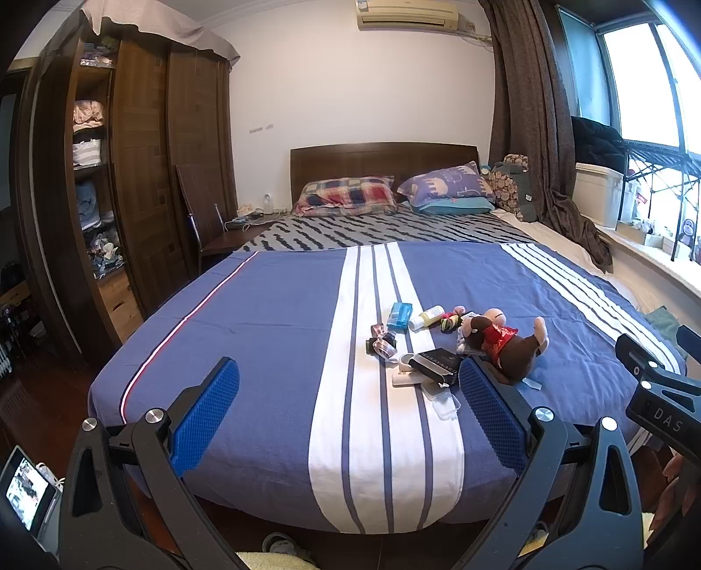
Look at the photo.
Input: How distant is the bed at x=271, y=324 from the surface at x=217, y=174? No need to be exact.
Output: 1.9 metres
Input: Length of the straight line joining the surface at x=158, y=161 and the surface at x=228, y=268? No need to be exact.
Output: 1.0 metres
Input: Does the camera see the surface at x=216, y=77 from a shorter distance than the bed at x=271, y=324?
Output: no
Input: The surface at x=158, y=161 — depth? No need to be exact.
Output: 1.2 metres
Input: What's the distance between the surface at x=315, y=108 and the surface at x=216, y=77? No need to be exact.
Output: 0.9 metres
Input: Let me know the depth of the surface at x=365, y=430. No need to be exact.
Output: 0.3 metres
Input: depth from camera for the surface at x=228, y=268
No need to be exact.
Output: 0.9 metres
